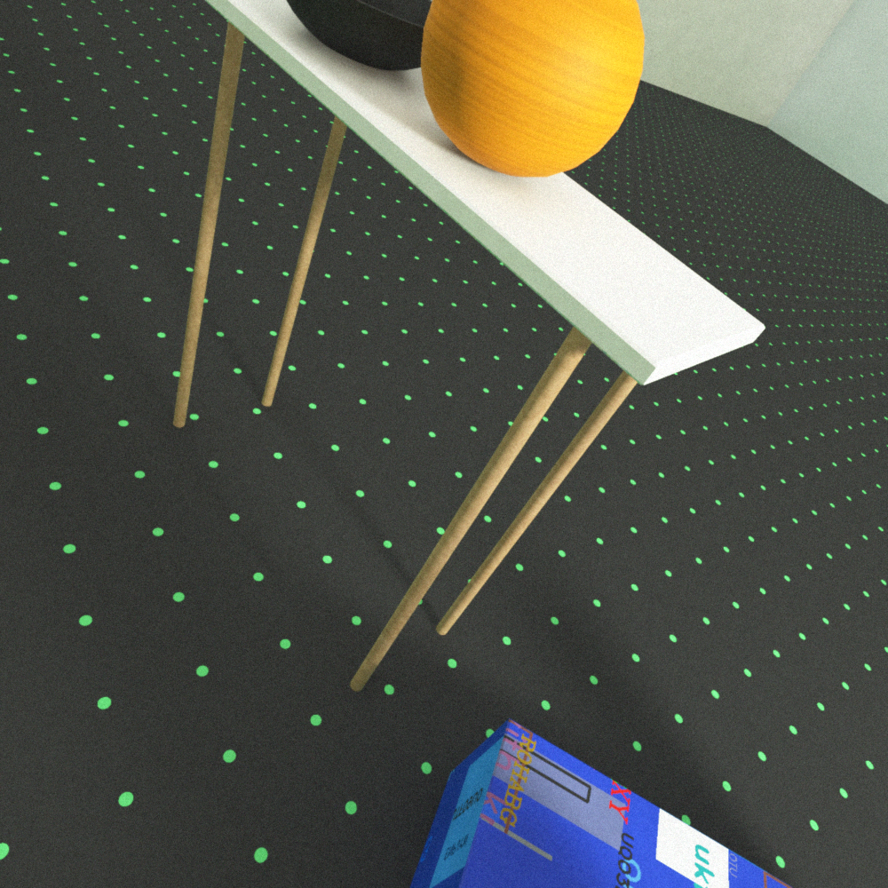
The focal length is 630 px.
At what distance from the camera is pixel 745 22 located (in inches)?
106.51

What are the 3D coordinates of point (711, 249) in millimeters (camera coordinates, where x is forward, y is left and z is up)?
(1205, -516, 374)

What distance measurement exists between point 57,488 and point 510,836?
29.2 cm

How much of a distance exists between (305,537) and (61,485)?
138 mm

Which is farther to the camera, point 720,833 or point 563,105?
point 720,833

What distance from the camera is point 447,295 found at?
26.58 inches

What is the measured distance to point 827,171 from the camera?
2906 millimetres

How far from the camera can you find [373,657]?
0.308 meters

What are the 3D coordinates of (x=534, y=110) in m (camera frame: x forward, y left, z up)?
(0.184, -0.027, 0.098)

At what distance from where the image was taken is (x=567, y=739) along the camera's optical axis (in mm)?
359

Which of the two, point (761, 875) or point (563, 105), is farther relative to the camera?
point (761, 875)

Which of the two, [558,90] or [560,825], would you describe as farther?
[560,825]

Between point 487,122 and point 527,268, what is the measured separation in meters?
0.049

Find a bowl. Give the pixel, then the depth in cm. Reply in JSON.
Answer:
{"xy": [368, 29], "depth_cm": 23.0}

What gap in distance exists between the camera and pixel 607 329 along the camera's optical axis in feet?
0.556

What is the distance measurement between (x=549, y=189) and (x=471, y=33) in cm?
6.6

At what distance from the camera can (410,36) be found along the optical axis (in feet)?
0.767

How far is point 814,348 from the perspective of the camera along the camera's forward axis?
1024 mm
